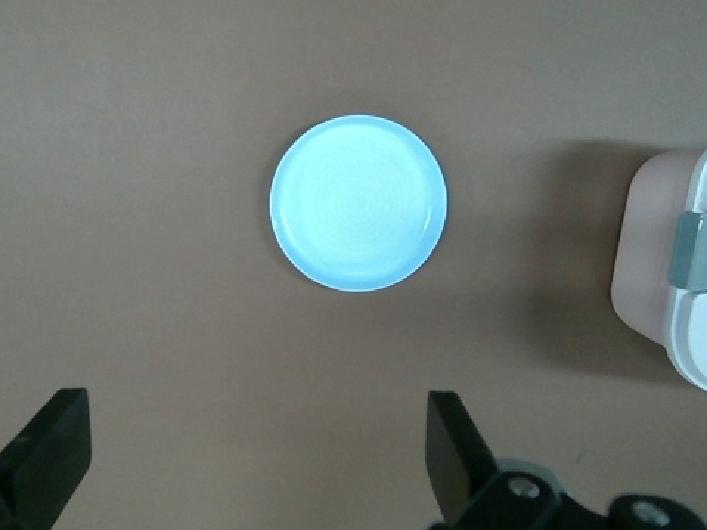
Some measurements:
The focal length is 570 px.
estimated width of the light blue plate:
19 centimetres
